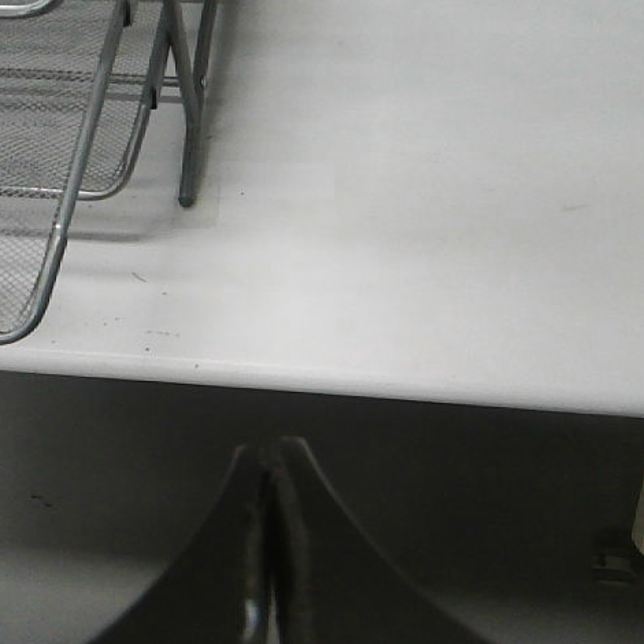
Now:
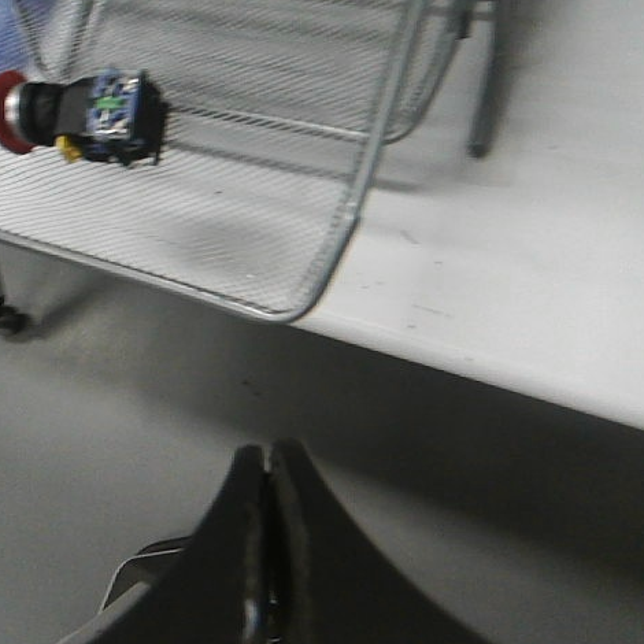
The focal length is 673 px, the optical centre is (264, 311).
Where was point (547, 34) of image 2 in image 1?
[226, 112]
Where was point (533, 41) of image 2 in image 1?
[217, 117]
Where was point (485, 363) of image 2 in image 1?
[214, 369]
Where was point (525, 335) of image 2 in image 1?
[242, 339]
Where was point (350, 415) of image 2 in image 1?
[149, 507]
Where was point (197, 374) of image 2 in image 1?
out of view
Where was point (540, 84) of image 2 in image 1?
[227, 148]
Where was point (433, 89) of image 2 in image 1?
[133, 148]
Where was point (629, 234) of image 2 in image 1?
[306, 251]
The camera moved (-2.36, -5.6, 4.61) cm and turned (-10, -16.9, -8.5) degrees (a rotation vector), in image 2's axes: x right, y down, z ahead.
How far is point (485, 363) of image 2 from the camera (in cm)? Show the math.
In image 1: (214, 369)
Lens distortion: small
Without the rotation = (214, 369) rotated by (10, 16.9, 8.5) degrees = (415, 258)
Parallax in y = 258 - 363 = -105 px
Pixels from centre = 258 - 311 = -53 px
Depth = (focal length * move down - pixels from centre * move ahead) / parallax = (673 * (-5.6) - (-53) * 4.61) / (-105) = (-3768.8 - (-244.33)) / (-105) = -3524.47 / (-105) = 33.6 cm
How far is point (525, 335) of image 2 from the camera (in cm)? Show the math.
In image 1: (242, 339)
Lens distortion: small
Without the rotation = (242, 339) rotated by (10, 16.9, 8.5) degrees = (450, 231)
Parallax in y = 231 - 335 = -104 px
Pixels from centre = 231 - 311 = -80 px
Depth = (focal length * move down - pixels from centre * move ahead) / parallax = (673 * (-5.6) - (-80) * 4.61) / (-104) = (-3768.8 - (-368.8)) / (-104) = -3400 / (-104) = 32.7 cm
